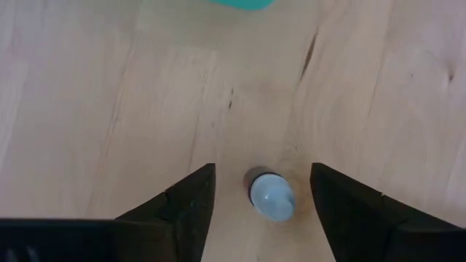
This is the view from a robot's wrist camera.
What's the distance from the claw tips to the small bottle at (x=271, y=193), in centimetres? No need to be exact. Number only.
1
